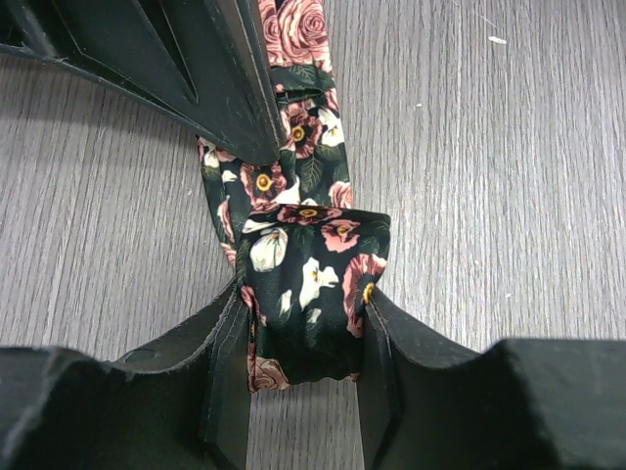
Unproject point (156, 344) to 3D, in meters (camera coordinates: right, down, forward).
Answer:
(-0.034, 0.023, 0.081)

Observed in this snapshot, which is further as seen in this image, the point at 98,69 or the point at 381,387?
the point at 98,69

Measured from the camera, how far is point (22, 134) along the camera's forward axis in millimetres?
170

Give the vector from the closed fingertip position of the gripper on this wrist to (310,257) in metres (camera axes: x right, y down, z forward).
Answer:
(0.002, -0.012, -0.037)

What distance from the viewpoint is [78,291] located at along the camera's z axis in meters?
0.156

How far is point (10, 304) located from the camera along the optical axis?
154 millimetres

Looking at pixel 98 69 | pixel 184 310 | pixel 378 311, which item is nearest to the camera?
pixel 378 311

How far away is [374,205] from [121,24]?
0.368 ft

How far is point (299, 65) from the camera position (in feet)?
0.561

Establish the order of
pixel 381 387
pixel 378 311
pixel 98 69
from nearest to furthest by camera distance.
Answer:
pixel 381 387, pixel 378 311, pixel 98 69

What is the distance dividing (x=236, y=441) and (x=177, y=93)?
0.114 metres

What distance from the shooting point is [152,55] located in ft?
0.419

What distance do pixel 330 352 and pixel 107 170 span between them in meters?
0.127

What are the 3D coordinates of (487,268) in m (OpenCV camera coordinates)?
(0.073, 0.013, 0.161)

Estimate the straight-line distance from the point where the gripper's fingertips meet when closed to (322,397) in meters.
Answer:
0.045

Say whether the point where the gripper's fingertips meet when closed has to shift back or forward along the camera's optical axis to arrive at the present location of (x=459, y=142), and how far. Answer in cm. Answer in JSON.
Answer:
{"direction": "forward", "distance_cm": 2.3}

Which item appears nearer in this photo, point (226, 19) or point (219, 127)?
point (226, 19)

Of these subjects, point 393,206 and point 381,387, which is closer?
point 381,387

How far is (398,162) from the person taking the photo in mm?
170

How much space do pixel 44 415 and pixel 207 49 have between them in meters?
0.121

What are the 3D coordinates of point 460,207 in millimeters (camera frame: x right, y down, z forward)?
(63, -13, 166)

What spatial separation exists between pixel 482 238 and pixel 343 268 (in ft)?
0.271

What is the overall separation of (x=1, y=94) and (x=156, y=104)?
0.095 meters

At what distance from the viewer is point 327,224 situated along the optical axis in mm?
119

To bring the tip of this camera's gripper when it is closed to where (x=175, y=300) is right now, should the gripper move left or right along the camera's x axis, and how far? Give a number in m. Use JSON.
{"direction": "left", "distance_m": 0.053}

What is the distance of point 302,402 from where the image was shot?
149 millimetres

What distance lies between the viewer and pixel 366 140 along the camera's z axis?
0.172 meters
